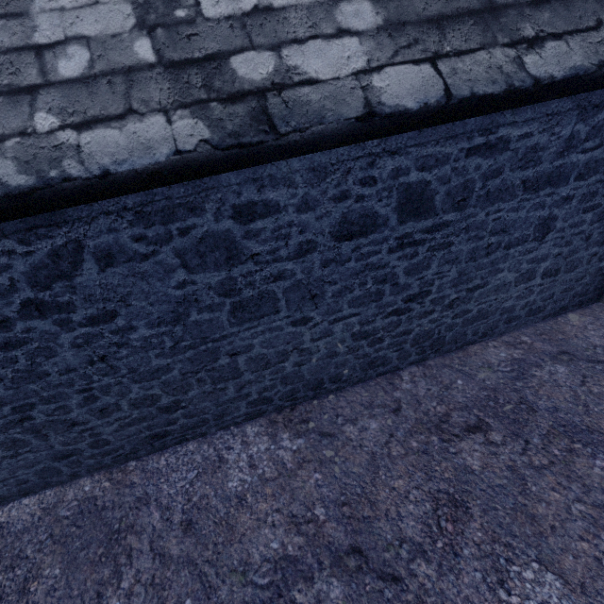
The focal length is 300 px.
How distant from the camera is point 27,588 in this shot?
2.60m

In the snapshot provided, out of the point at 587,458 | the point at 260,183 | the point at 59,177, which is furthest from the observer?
the point at 587,458

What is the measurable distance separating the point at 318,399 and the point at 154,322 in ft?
6.89

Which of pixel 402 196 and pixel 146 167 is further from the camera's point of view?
pixel 402 196

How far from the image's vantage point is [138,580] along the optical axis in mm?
2523

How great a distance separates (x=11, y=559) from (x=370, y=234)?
174 inches

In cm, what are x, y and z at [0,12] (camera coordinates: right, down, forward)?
(-191, -183, 192)

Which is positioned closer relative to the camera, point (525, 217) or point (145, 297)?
point (145, 297)

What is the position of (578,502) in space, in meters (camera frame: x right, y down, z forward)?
(2.29, 1.66, 2.51)

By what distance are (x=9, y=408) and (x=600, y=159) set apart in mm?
5868

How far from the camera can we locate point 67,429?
2906 mm

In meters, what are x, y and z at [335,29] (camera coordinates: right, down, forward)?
(0.23, -1.90, 2.11)

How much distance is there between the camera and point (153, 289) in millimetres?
2381

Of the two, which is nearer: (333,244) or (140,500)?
(333,244)

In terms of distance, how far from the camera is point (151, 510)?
2.95 meters

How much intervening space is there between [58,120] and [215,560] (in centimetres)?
342

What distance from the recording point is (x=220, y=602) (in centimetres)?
234

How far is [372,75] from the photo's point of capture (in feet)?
6.67

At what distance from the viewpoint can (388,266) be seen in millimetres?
2902

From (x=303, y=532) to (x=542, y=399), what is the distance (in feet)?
9.25

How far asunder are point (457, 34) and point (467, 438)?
3.47m

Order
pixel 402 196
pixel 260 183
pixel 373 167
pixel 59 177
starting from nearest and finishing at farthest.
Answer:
pixel 59 177 < pixel 260 183 < pixel 373 167 < pixel 402 196

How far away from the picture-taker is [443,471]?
2.84m
